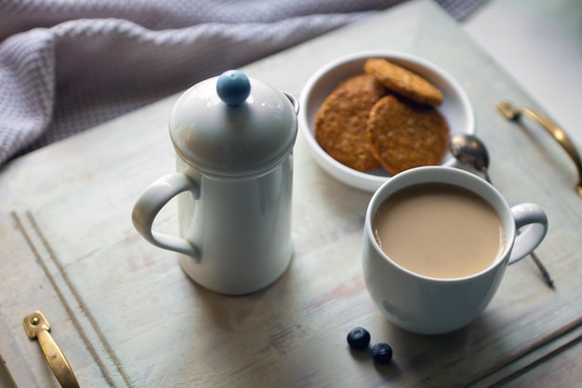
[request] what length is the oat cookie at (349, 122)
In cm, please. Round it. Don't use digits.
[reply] Seven centimetres.
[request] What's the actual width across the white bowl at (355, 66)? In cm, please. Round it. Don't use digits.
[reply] Thirteen centimetres.
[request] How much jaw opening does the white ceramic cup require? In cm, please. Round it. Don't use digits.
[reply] Ten centimetres.
